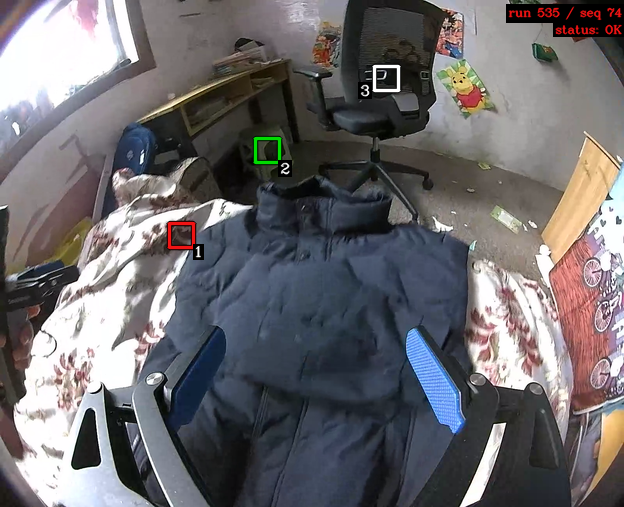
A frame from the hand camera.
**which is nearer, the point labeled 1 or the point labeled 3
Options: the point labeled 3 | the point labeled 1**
the point labeled 1

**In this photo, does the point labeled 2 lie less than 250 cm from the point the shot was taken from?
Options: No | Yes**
Yes

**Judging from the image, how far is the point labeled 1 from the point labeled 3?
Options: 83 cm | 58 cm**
83 cm

